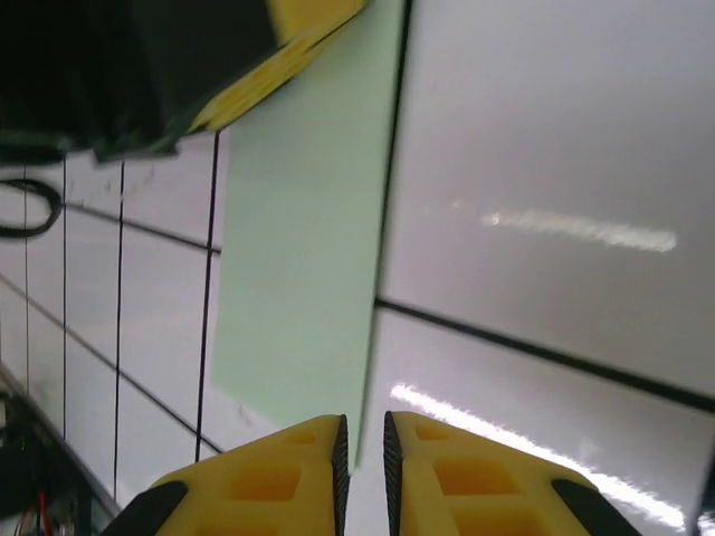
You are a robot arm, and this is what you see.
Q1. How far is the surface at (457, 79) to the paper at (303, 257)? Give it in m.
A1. 0.085

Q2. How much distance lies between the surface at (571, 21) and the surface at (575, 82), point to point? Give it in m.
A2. 0.015

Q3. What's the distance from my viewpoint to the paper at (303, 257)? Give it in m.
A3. 0.174

